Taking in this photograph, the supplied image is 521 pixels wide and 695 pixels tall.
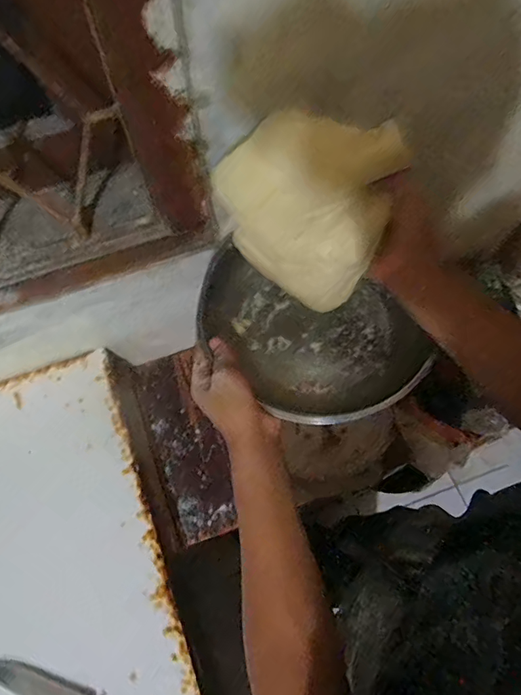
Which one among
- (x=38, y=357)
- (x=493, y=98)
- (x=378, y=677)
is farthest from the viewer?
(x=38, y=357)

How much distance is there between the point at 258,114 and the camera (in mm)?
410

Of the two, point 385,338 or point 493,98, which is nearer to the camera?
point 385,338

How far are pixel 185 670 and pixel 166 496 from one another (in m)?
0.228

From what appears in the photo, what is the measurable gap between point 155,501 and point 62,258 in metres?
0.380

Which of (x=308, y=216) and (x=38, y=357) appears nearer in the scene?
(x=308, y=216)

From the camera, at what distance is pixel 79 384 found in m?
0.673

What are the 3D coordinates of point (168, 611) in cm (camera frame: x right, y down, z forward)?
(-11.1, 32.0, 55.7)

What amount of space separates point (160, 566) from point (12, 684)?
0.660ft

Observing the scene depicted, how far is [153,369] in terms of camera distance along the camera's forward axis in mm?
782

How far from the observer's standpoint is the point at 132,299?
0.617 meters

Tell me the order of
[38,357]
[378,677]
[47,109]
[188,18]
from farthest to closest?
1. [38,357]
2. [47,109]
3. [378,677]
4. [188,18]

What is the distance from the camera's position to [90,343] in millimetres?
688

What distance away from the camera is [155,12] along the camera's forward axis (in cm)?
31.8

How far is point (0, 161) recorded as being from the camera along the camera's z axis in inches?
19.18

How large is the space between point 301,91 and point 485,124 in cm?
36.1

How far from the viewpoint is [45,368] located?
0.677m

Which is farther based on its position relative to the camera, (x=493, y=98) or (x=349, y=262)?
(x=493, y=98)

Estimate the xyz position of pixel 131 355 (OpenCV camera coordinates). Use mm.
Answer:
(-206, 12, 740)

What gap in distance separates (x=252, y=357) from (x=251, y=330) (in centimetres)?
3.4

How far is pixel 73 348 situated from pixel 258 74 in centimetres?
46.4

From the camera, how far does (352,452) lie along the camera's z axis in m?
0.656

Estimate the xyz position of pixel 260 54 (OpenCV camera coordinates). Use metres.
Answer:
(0.000, -0.230, 0.369)
